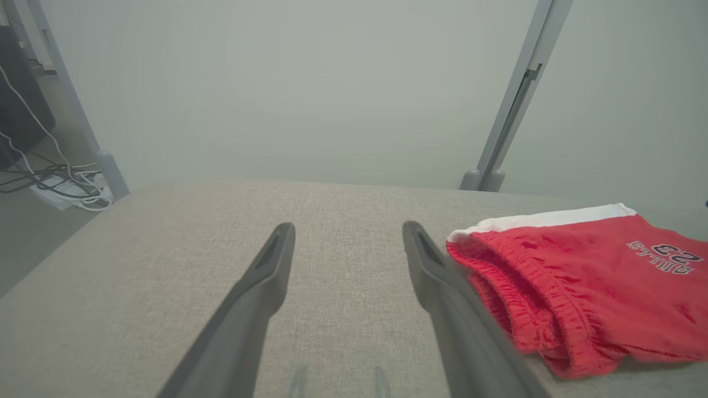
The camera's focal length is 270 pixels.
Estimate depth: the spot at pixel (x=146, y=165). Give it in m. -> 0.691 m
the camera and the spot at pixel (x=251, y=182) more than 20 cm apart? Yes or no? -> yes
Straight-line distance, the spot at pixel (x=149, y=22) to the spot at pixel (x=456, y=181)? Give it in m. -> 0.782 m
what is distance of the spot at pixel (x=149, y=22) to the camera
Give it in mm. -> 511 mm
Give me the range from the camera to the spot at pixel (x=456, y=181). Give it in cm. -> 74.2 cm
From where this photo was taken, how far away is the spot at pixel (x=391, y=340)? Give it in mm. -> 186 mm
